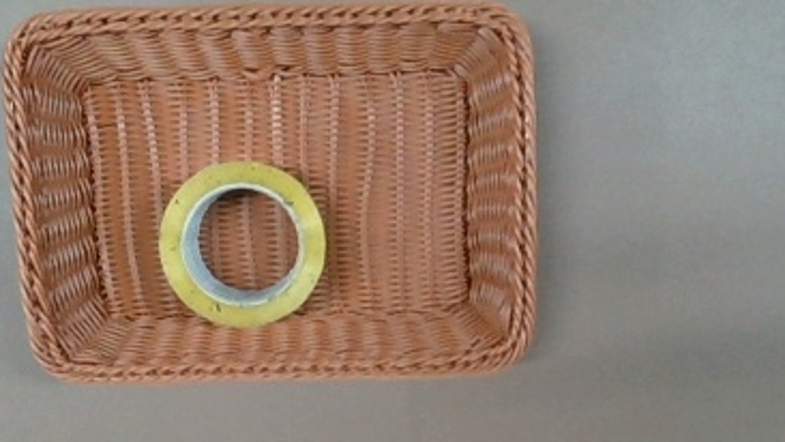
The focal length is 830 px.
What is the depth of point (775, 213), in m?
0.61
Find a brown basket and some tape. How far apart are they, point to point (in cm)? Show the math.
Brown basket: pixel (393, 106), depth ≈ 59.5 cm
Tape: pixel (230, 305), depth ≈ 56.8 cm
Difference in the image plane ≈ 18.2 cm
Depth difference = 59.5 - 56.8 = 2.7 cm
Straight-line distance = √(difference in the image plane² + depth difference²) = √(18.2² + 2.7²) = 18.4 cm
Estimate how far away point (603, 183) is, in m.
0.61
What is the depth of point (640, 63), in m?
0.60
